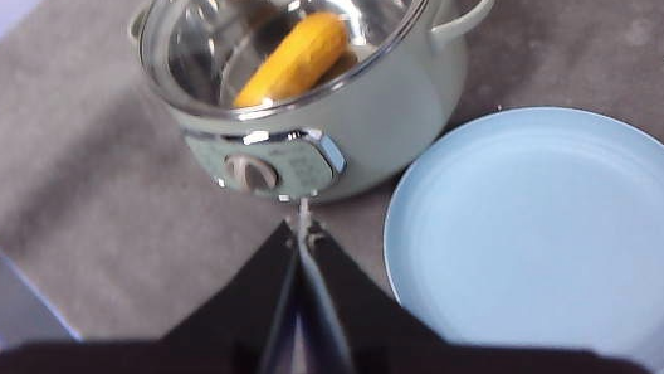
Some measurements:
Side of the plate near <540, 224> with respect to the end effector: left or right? right
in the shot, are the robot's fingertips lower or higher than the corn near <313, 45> lower
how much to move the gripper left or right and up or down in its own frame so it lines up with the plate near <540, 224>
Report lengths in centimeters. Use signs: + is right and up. [16, -13]
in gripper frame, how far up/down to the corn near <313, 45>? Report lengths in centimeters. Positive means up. -4
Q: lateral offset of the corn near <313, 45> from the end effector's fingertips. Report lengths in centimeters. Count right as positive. 1
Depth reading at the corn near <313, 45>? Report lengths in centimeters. 46
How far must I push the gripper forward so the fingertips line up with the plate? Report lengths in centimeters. 22
